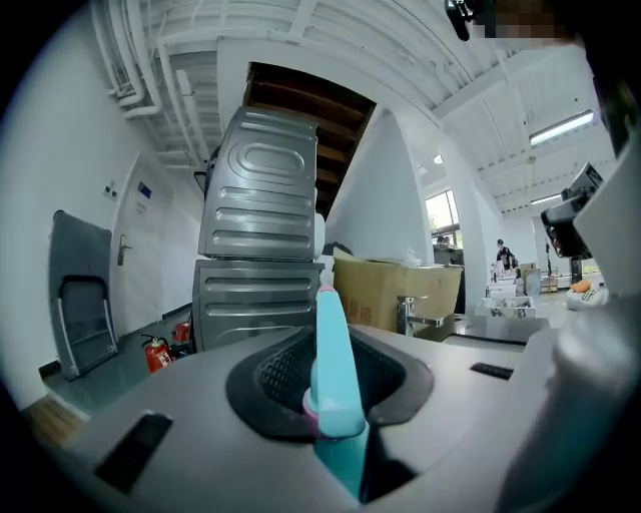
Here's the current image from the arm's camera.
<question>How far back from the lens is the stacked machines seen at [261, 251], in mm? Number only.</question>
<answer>572</answer>
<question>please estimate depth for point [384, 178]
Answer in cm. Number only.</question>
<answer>131.1</answer>
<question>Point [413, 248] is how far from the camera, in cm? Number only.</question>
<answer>104.5</answer>
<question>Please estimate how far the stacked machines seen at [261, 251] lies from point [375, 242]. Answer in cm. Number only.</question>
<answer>115.6</answer>
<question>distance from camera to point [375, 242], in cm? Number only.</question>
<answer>143.7</answer>
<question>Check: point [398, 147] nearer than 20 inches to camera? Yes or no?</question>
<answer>no</answer>
